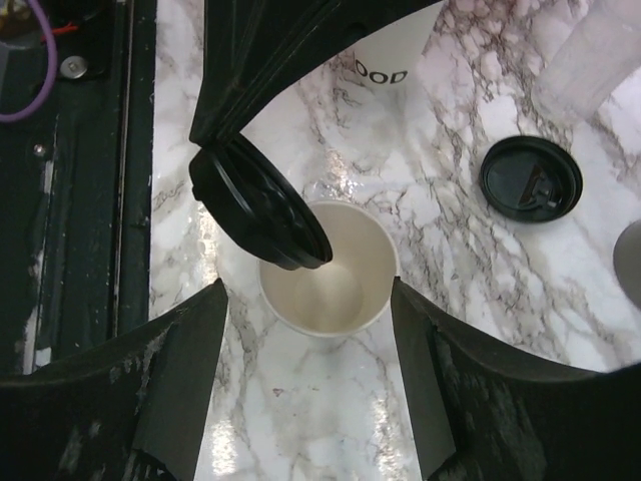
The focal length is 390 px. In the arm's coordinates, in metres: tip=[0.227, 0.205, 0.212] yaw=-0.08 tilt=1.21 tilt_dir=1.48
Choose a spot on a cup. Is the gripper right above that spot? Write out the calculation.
Cup: pixel (335, 300)
Going straight down, the gripper lands at: (310, 344)
Error right in the image ≈ 0.022 m
Error up in the image ≈ 0.038 m
Image right, in the arm's axes = (cos(yaw), sin(yaw)) = (cos(-0.08), sin(-0.08)) = (0.997, -0.080)
Image up, in the arm's axes = (-sin(yaw), cos(yaw)) = (0.080, 0.997)
Move = error right × image right + error up × image up = 0.022 × (0.997, -0.080) + 0.038 × (0.080, 0.997) = (0.025, 0.036) m
Goal = tip + move = (0.227, 0.205) + (0.025, 0.036) = (0.252, 0.241) m
Length of the move = √(0.025² + 0.036²) = 0.044 m
Lined up (within 0.02 m)? 0.044 ≥ 0.02, so no
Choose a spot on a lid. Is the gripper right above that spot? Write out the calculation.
Lid: pixel (531, 180)
Going straight down, the gripper lands at: (310, 344)
Error right in the image ≈ 0.215 m
Error up in the image ≈ 0.149 m
Image right, in the arm's axes = (cos(yaw), sin(yaw)) = (cos(-0.08), sin(-0.08)) = (0.997, -0.080)
Image up, in the arm's axes = (-sin(yaw), cos(yaw)) = (0.080, 0.997)
Move = error right × image right + error up × image up = 0.215 × (0.997, -0.080) + 0.149 × (0.080, 0.997) = (0.226, 0.131) m
Goal = tip + move = (0.227, 0.205) + (0.226, 0.131) = (0.453, 0.336) m
Length of the move = √(0.226² + 0.131²) = 0.261 m
Lined up (within 0.02 m)? 0.261 ≥ 0.02, so no
